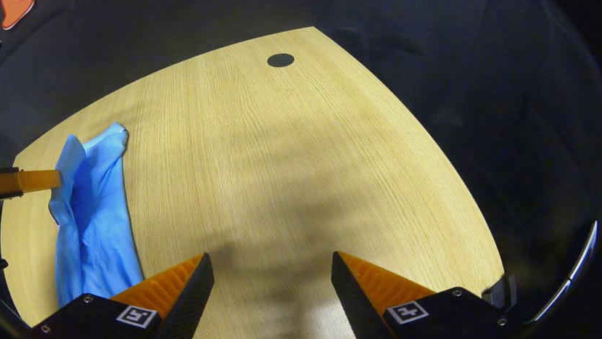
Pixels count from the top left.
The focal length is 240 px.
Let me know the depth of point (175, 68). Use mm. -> about 453 millimetres
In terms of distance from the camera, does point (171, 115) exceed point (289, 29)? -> no
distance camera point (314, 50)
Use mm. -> about 442 millimetres
